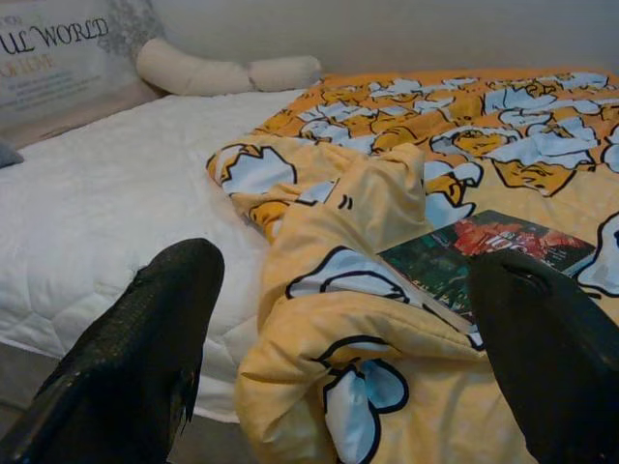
Q1. Tell me the distance from the camera to the book at (441,258).
[1] 0.282 metres [2] 0.436 metres [3] 0.675 metres
A1. [2] 0.436 metres

Q2. camera to the spot at (496,318) distance pls
[1] 0.177 metres [2] 0.088 metres [3] 0.356 metres [4] 0.044 metres
A2. [2] 0.088 metres

Q3. How far off is the spot at (372,96) from whoever took this picture?
[1] 1.146 metres [2] 1.736 metres
A3. [1] 1.146 metres

Q4. Compute the depth of the spot at (557,95) in camera coordinates.
[1] 0.564 metres [2] 0.967 metres
A4. [2] 0.967 metres

